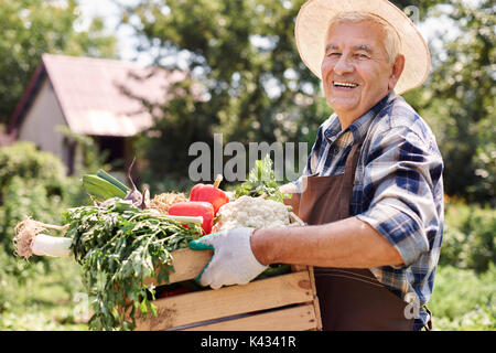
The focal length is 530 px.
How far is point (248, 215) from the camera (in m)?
2.094
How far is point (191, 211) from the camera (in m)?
2.137
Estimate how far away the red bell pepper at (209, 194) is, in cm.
239.1
